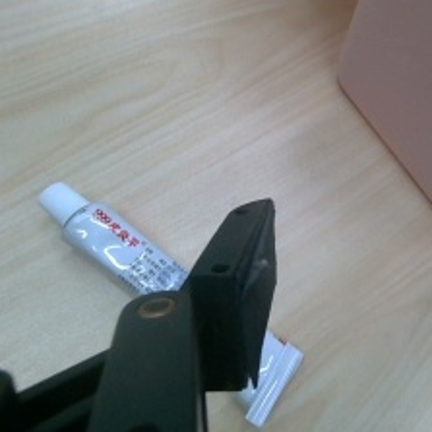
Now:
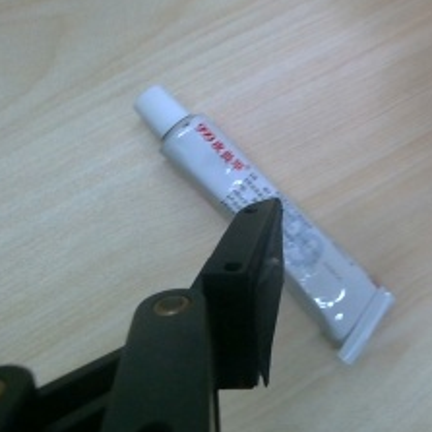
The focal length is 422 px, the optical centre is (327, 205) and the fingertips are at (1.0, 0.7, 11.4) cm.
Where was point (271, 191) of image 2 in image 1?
[167, 262]
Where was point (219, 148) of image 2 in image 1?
[116, 228]
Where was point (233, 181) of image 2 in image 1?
[130, 256]
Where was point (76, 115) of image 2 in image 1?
out of view
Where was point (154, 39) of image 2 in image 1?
[63, 148]
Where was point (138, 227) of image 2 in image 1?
[43, 314]
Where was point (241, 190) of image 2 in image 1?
[137, 264]
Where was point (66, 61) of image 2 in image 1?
out of view
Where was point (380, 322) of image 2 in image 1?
[294, 382]
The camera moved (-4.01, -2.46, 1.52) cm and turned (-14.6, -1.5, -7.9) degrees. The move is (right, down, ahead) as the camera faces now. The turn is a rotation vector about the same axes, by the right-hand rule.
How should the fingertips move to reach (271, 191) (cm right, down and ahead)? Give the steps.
Match in image 1: (167, 262)
Lens distortion: small
With the camera's turn undone = (167, 262) rotated by (14.6, 1.5, 7.9) degrees = (180, 132)
Shift in x = 180 − 271 = -91 px
Pixels from centre = 180 − 327 = -147 px
Depth = (focal length × move right − pixels from centre × move ahead) / shift = (422 × (-4.01) − (-147) × 1.52) / (-91) = (-1692.22 − (-223.44)) / (-91) = -1468.78 / (-91) = 16.1 cm
Right of the camera = (x − centre x) × depth / focal length = (271 − 327) × 16.1 / 422 = -2.1 cm
Down from the camera = (y − centre y) × depth / focal length = (191 − 205) × 16.1 / 422 = -0.5 cm
From the fingertips = (right, down, depth) − fingertips = (-2.1, -0.5, 16.1) − (1.0, 0.7, 11.4) = (-3.1, -1.2, 4.7) cm
Between the fingers? no
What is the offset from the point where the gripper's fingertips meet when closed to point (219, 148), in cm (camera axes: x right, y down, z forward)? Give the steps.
Match in image 1: (116, 228)
Lens distortion: small
With the camera's turn undone = (116, 228) rotated by (14.6, 1.5, 7.9) degrees = (130, 91)
Shift in x = 130 − 219 = -89 px
Pixels from centre = 130 − 327 = -197 px
Depth = (focal length × move right − pixels from centre × move ahead) / shift = (422 × (-4.01) − (-197) × 1.52) / (-89) = (-1692.22 − (-299.44)) / (-89) = -1392.78 / (-89) = 15.6 cm
Right of the camera = (x − centre x) × depth / focal length = (219 − 327) × 15.6 / 422 = -4.0 cm
Down from the camera = (y − centre y) × depth / focal length = (148 − 205) × 15.6 / 422 = -2.1 cm
From the fingertips = (right, down, depth) − fingertips = (-4.0, -2.1, 15.6) − (1.0, 0.7, 11.4) = (-5.0, -2.8, 4.2) cm
Between the fingers? no
